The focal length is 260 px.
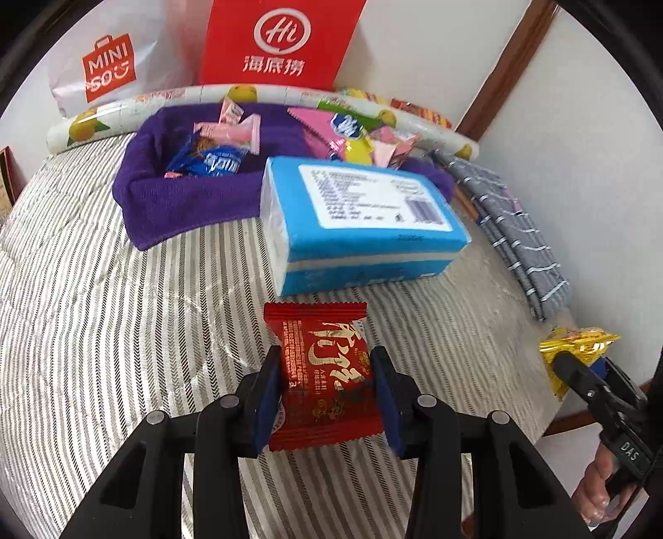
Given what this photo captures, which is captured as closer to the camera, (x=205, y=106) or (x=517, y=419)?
(x=517, y=419)

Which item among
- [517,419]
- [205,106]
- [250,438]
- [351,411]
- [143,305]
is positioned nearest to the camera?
[250,438]

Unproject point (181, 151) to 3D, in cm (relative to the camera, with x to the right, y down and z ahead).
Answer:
(-12.4, -11.6, 16.9)

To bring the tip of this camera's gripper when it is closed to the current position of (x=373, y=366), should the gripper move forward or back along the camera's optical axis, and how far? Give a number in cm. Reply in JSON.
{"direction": "back", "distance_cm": 2.5}

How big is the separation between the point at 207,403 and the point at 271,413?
6.2cm

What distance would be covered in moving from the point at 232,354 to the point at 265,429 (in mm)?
75

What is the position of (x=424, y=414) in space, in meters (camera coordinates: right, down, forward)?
(0.030, 0.040, 0.068)

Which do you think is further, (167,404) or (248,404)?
(167,404)

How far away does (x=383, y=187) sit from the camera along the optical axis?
0.18m

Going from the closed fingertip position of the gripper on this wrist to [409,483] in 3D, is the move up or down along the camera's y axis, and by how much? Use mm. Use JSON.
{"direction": "down", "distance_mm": 91}

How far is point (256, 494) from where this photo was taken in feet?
0.33

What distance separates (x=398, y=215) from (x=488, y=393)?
17.0 centimetres

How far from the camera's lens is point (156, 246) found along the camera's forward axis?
0.16 meters

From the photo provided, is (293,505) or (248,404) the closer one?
(248,404)

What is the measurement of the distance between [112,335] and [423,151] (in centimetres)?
55.3

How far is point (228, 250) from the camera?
181 millimetres

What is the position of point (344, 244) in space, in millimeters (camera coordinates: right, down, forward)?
(10, -24, 141)

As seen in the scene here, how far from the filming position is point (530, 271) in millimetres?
258

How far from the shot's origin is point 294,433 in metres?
0.09

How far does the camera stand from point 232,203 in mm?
186

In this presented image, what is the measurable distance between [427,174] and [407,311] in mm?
185

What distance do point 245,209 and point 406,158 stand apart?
0.725 ft

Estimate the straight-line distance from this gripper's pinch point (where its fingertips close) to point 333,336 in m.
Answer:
0.02

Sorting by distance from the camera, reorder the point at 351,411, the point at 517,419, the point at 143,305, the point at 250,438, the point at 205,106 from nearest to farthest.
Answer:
the point at 250,438 → the point at 351,411 → the point at 143,305 → the point at 517,419 → the point at 205,106

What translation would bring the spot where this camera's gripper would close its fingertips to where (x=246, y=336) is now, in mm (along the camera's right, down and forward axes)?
(-49, -5, 19)

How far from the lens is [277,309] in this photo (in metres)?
0.12

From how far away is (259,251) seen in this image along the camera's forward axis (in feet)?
0.62
